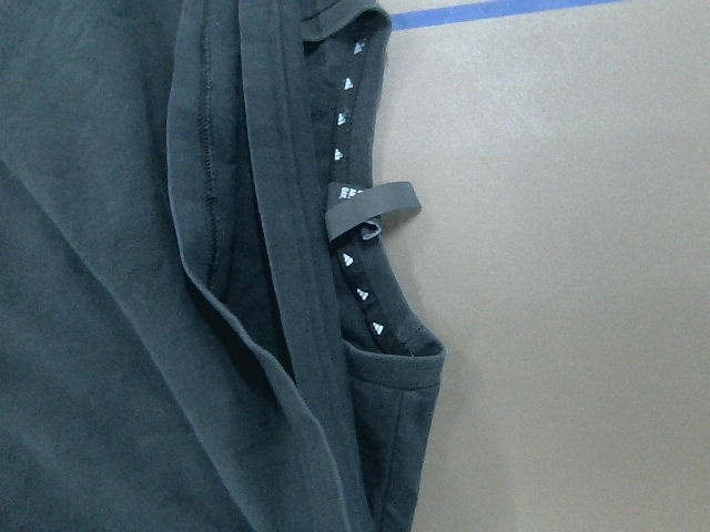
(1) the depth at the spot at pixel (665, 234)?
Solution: 25.5 cm.
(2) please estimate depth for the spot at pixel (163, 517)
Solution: 25.3 cm.
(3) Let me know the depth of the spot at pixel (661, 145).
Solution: 26.2 cm.
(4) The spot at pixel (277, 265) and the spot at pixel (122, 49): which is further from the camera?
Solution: The spot at pixel (122, 49).
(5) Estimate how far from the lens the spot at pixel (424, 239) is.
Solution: 26.7 cm.
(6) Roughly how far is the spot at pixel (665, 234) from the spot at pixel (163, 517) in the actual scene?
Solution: 28.6 cm.
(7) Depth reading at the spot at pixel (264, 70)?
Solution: 26.9 cm.
